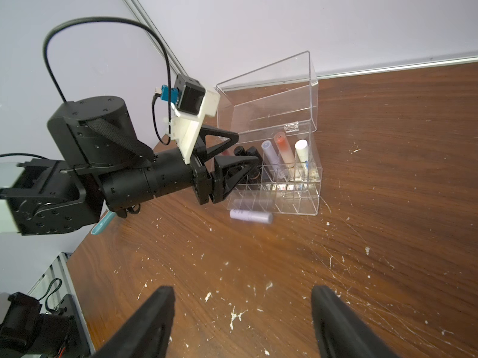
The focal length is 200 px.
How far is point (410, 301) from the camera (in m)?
0.220
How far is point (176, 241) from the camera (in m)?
0.440
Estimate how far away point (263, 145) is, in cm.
33.8
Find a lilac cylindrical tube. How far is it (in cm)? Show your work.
Location: (263, 217)
Edges: (229, 213), (272, 218)
Span in pixels = √((272 − 229)² + (218 − 213)²) = 43 px
Actual span ≈ 8.1 cm
Distance = focal length × actual span ÷ span in pixels = 200 × 8.1 ÷ 43 = 37.7 cm
